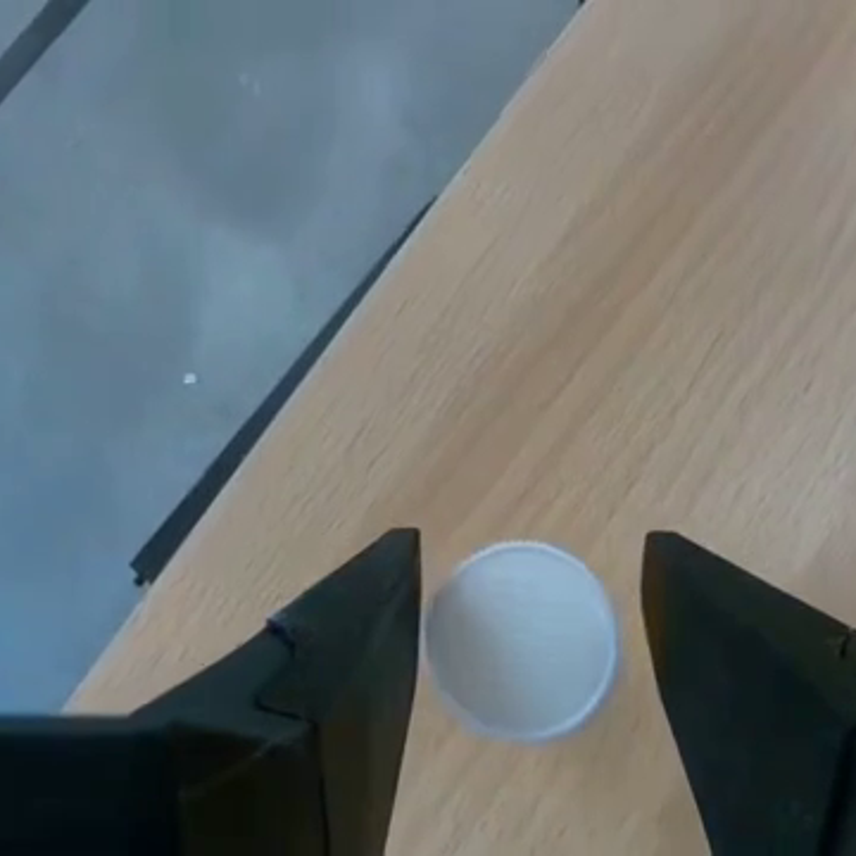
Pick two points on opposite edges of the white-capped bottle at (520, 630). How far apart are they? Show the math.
True size ≈ 2.5 cm
Edges: (520, 540), (520, 740)
Size in pixels = 740 - 540 = 200 px
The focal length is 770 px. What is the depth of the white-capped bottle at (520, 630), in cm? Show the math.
Distance = focal length * true size / size in pixels = 770 * 2.5 / 200 = 9.6 cm
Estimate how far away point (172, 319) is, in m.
1.139
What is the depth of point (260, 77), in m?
1.234
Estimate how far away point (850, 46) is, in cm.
18.9
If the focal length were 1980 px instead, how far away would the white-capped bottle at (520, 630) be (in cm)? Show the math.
Distance = focal length * true size / size in pixels = 1980 * 2.5 / 200 = 24.8 cm
